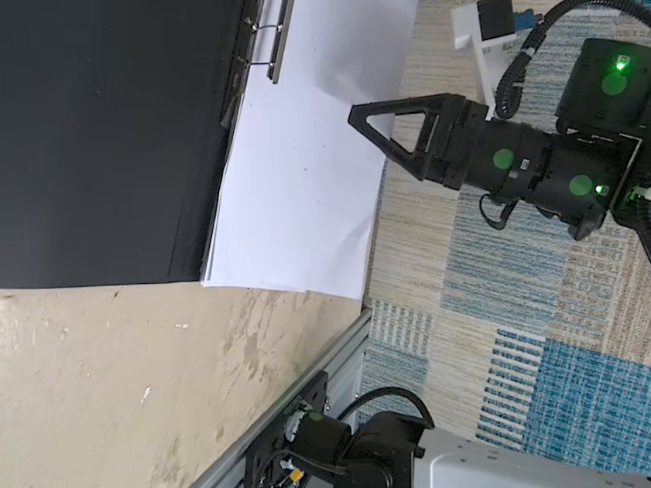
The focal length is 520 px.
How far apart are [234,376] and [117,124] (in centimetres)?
25.6

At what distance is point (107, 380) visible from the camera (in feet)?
0.960

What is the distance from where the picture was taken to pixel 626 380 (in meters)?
0.774

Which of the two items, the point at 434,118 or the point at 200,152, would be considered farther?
the point at 434,118

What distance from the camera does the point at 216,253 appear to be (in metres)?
0.364

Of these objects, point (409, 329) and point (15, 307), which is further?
point (409, 329)

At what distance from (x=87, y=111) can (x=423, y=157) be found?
0.911 ft

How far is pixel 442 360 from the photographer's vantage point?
33.81 inches

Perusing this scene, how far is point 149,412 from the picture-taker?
1.117 ft

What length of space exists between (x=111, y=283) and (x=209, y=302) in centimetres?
11.7

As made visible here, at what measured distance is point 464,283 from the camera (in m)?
0.823

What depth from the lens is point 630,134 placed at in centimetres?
42.6

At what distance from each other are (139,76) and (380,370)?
2.357 feet

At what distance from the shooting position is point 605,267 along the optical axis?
2.485ft

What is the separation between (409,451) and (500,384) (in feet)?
1.156

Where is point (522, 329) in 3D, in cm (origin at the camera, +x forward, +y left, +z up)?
(80.8, -27.1, -11.3)

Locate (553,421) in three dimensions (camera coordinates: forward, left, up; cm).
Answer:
(81.6, -31.5, -23.5)

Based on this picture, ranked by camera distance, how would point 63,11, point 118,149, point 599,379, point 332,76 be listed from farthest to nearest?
point 599,379
point 332,76
point 118,149
point 63,11

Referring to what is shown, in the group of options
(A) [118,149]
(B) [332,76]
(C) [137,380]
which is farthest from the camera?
(B) [332,76]

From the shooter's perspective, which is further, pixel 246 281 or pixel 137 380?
pixel 246 281

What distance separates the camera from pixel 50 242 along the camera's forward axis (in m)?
0.228

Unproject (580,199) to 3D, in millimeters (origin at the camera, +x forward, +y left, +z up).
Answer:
(443, -193, 34)

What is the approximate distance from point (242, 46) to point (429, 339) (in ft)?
2.024
